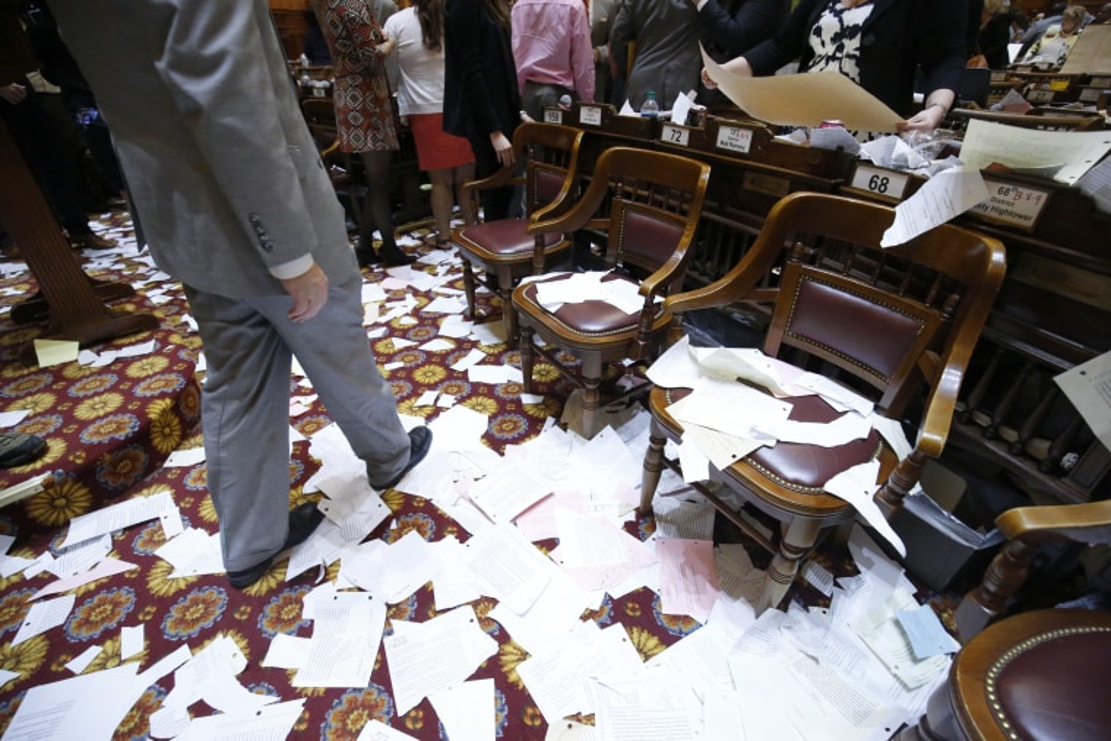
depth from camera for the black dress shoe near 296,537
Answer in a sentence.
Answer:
I'd estimate 4.8 ft.
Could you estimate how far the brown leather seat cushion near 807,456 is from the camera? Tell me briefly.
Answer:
Approximately 3.7 ft.
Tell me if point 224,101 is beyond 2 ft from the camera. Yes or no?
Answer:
yes
